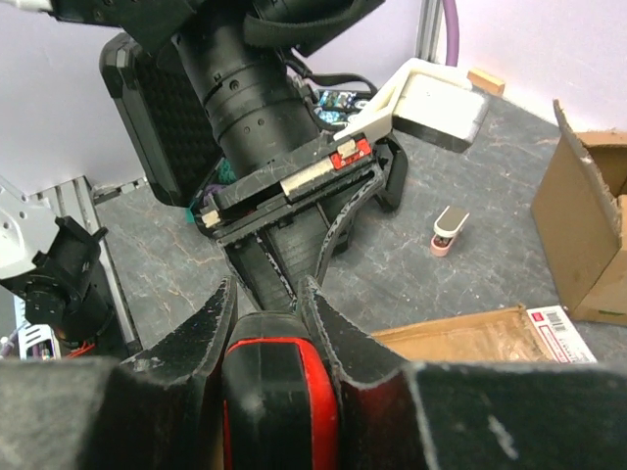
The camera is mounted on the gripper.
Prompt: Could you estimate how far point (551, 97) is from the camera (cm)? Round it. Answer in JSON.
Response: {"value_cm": 73}

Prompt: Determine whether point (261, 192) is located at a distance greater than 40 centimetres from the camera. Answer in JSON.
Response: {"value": false}

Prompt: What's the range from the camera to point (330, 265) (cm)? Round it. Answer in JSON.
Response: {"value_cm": 54}

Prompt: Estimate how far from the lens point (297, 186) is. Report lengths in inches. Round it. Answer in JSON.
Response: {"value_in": 9}

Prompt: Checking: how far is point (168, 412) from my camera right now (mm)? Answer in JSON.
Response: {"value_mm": 48}

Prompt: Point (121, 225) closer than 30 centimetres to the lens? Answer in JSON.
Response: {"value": false}

